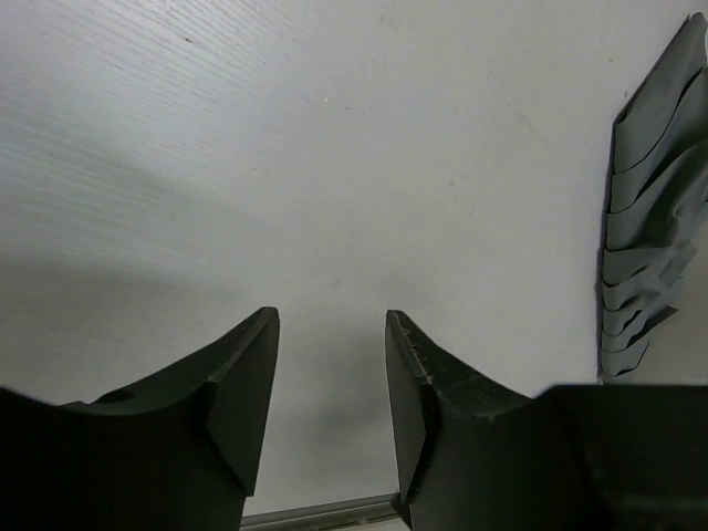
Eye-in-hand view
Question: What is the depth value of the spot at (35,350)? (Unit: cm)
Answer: 21.1 cm from the camera.

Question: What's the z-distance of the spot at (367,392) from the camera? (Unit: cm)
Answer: Looks like 37.6 cm.

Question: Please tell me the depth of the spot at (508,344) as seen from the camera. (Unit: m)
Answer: Somewhere near 0.497 m.

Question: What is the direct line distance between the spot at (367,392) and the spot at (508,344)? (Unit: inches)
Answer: Just about 8.2 in.

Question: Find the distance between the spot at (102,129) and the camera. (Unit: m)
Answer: About 0.195 m.

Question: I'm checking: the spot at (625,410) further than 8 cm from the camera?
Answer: No.

